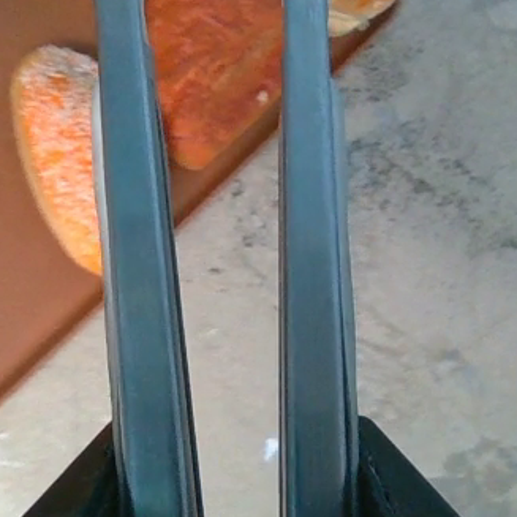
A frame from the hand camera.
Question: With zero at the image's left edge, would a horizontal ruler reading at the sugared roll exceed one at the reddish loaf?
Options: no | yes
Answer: no

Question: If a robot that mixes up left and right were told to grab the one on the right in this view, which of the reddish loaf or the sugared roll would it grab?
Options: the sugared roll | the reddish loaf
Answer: the sugared roll

